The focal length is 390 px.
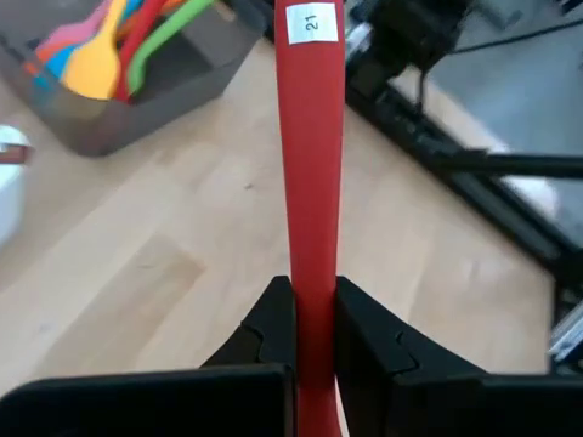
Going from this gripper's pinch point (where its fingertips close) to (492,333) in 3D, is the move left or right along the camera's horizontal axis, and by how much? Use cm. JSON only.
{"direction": "right", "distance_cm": 21.0}

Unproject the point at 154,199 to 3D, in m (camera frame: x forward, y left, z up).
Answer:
(0.320, 0.113, 0.016)

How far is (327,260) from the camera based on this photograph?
0.09 metres

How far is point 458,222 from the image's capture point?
484 millimetres

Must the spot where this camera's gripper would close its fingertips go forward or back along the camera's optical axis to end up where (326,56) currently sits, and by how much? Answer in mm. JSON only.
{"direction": "back", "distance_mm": 26}

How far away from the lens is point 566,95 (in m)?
3.02

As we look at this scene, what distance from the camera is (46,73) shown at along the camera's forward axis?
243mm

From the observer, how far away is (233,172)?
36.8 centimetres

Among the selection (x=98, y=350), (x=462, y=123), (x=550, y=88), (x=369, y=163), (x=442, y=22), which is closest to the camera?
(x=98, y=350)

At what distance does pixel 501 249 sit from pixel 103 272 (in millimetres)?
455

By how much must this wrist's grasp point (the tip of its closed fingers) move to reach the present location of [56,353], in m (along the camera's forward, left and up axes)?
(0.133, 0.156, -0.066)

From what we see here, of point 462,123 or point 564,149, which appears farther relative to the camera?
point 564,149

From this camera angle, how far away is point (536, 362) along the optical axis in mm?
438

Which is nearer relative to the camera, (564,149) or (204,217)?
(204,217)

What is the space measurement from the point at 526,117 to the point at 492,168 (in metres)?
2.54

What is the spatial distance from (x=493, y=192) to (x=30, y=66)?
0.51m

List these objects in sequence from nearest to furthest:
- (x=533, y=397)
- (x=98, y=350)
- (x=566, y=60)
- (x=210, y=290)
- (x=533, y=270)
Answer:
(x=533, y=397) → (x=98, y=350) → (x=210, y=290) → (x=533, y=270) → (x=566, y=60)

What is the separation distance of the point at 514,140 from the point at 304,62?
2680mm

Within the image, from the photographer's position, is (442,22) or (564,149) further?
(564,149)

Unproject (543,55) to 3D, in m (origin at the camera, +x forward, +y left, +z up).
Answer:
(3.179, -1.990, 1.292)

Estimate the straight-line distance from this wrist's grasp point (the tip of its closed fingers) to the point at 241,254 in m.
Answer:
0.23

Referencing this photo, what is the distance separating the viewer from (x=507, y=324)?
0.44m

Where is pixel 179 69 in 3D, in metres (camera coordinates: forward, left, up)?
(0.386, 0.112, 0.148)

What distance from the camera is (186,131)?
1.195 feet

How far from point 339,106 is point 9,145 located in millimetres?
199

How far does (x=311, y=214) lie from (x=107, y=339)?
22.8 centimetres

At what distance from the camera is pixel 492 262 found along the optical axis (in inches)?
18.89
